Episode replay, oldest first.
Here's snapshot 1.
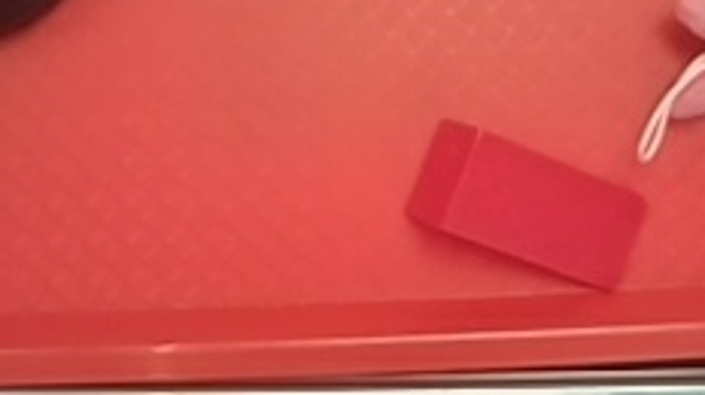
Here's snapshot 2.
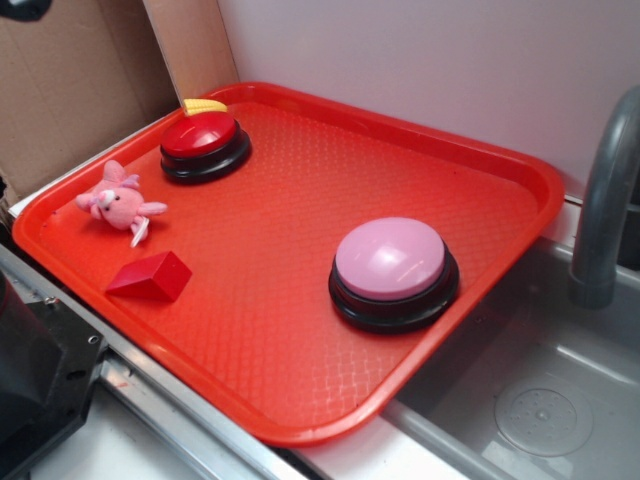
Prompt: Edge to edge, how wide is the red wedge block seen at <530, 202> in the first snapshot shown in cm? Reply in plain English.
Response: Close to 3.2 centimetres.

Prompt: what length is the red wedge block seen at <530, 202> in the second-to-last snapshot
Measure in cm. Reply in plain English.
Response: Probably 6.5 centimetres.

